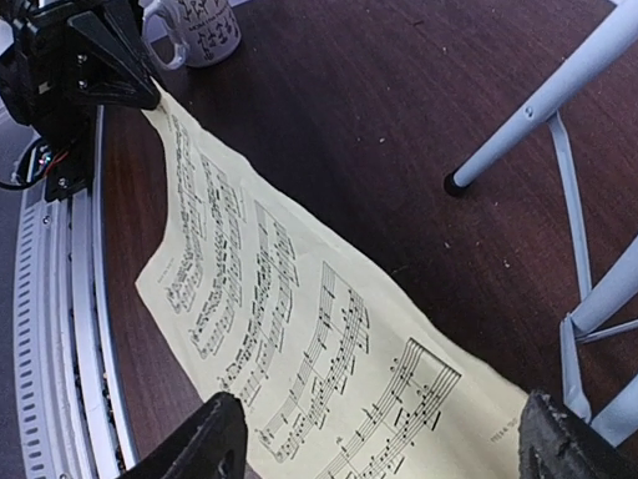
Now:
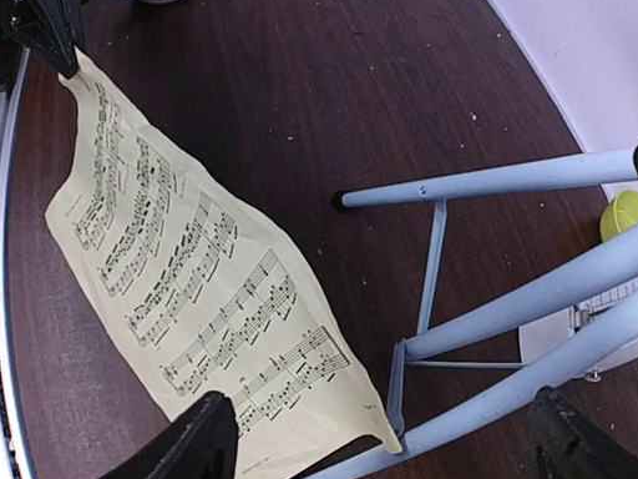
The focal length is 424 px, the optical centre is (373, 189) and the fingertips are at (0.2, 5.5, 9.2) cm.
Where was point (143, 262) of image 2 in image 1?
[232, 316]
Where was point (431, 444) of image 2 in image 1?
[627, 430]
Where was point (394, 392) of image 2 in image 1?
[570, 379]
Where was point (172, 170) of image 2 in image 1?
[230, 184]
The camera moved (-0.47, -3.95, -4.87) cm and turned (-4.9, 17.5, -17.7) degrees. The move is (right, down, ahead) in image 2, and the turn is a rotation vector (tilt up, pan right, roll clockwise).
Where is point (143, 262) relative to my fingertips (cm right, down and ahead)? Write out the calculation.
Same point in image 1: (232, 316)
Lens distortion: too large to triangulate
Depth: about 28.1 cm
Right of the camera: about -17.1 cm
Down from the camera: about 5.4 cm
From the fingertips = (right, down, depth) - fingertips = (-17.1, 5.4, 28.1) - (0.2, 5.5, 9.2) = (-17.3, -0.1, 18.9) cm
Is that point where the fingertips would close? no
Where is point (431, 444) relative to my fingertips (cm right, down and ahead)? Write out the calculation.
Same point in image 1: (627, 430)
Lens distortion: too large to triangulate
Depth: about 16.4 cm
Right of the camera: about 2.6 cm
Down from the camera: about 11.4 cm
From the fingertips = (right, down, depth) - fingertips = (2.6, 11.4, 16.4) - (0.2, 5.5, 9.2) = (2.4, 5.9, 7.2) cm
Is that point where the fingertips would close? no
